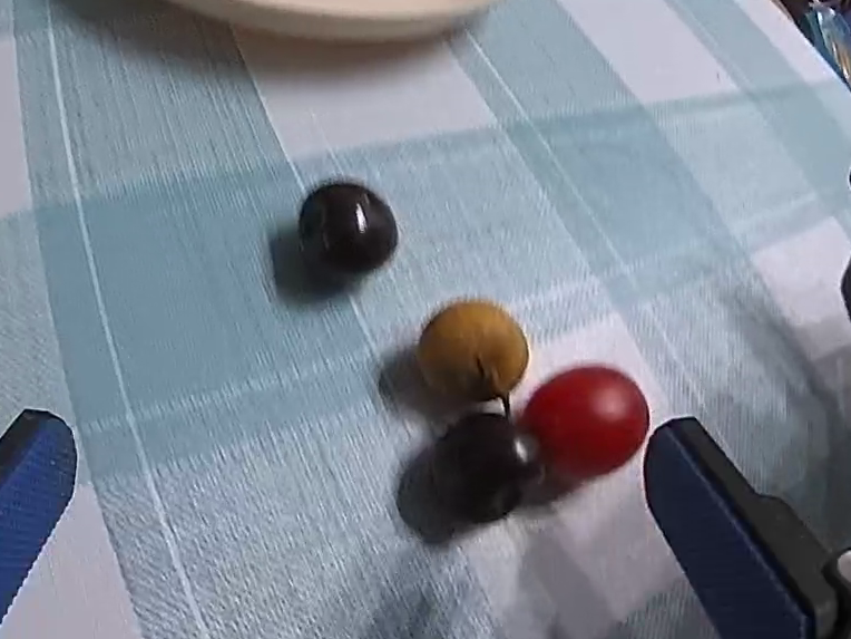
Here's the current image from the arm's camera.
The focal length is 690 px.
The camera is staying still. Which way should the red tomato @ (585, 418) move so it's centred from side to side in the photo? Answer: Left
If the red tomato @ (585, 418) stays put, which way does the dark plum @ (346, 225) go to reach it, right or left? Answer: Right
In camera terms, the target is the red tomato @ (585, 418): what left/right, up/down and forward/back move should the brown fruit @ (473, 352) make to get there? In millimetres, please. Answer: 30 mm right, 18 mm down, 5 mm back
